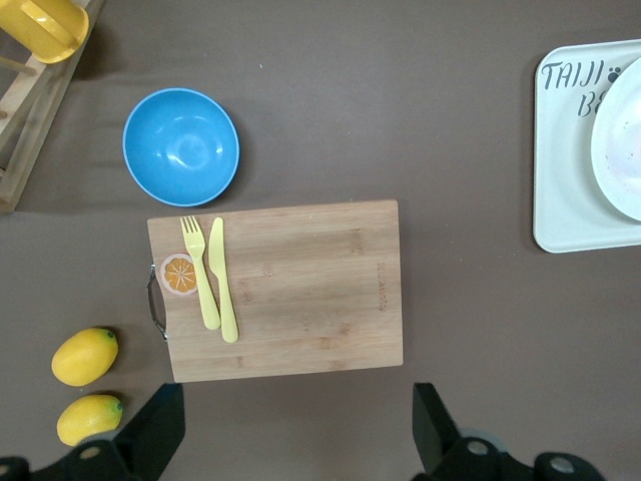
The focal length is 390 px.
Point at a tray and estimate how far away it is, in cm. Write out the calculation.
Position in the image: (565, 169)
Edge pixels: (586, 45), (586, 250)
Span in pixels = 250 − 45 = 205 px
Physical span ≈ 26.6 cm
Depth = focal length × physical span ÷ span in pixels = 390 × 26.6 ÷ 205 = 50.6 cm
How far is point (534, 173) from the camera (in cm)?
51.6
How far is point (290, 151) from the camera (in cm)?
50.6
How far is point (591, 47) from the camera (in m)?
0.49
